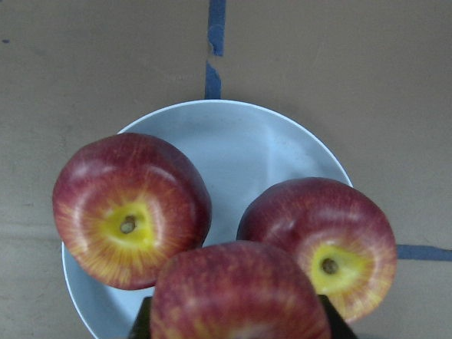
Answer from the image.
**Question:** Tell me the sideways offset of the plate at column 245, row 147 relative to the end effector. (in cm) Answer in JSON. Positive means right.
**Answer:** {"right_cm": 1.1}

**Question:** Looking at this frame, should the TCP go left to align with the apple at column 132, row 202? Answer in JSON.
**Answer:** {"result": true}

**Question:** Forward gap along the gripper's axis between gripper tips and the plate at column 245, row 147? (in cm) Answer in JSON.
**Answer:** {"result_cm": 6.7}

